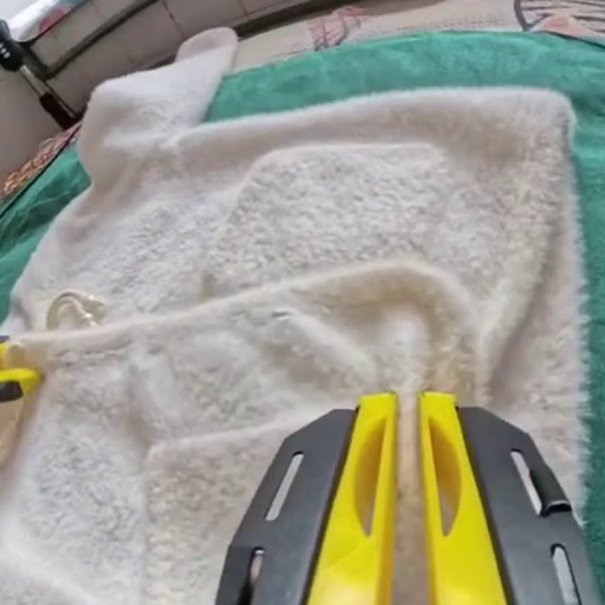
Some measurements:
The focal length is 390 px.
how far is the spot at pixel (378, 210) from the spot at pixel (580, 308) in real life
15.1 cm
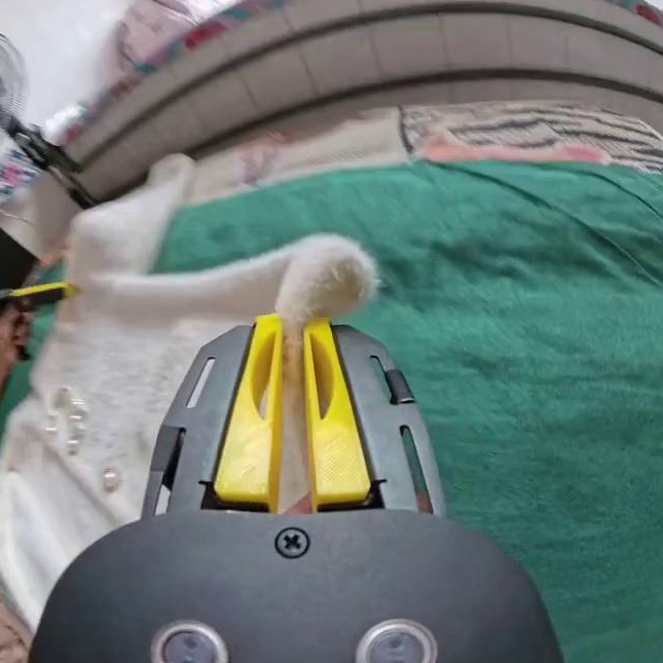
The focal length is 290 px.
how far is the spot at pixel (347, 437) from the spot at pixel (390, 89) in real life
120.9 cm
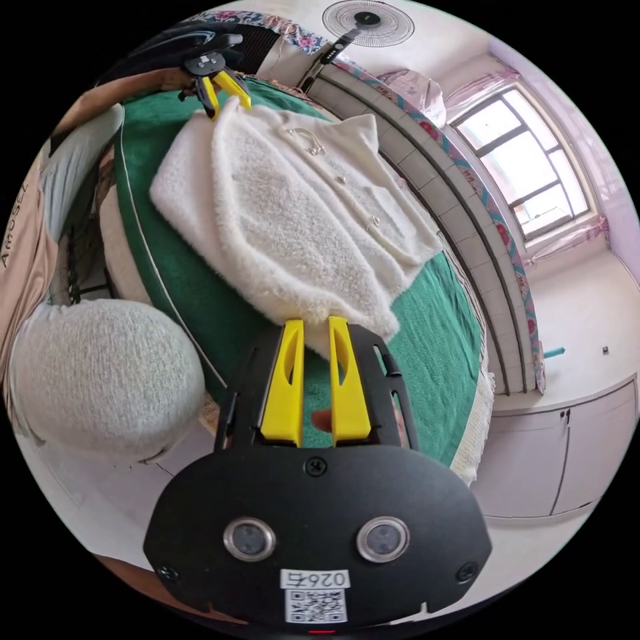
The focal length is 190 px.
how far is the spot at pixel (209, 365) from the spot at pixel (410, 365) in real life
35.1 cm
